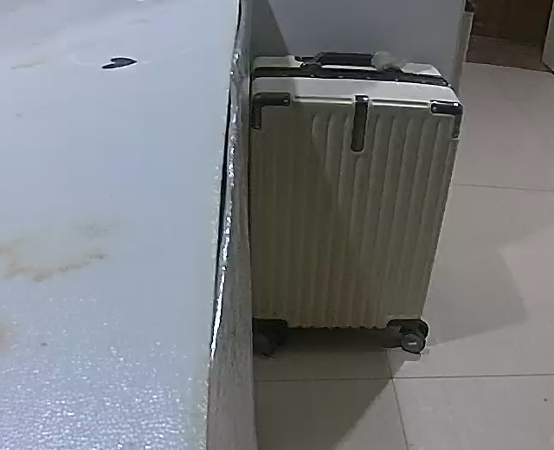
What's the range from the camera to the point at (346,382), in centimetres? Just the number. 120.0
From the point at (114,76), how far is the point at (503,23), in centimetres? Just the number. 308.6
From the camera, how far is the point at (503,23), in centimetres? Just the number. 311.7
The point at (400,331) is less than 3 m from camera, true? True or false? true
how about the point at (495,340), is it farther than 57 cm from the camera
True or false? true
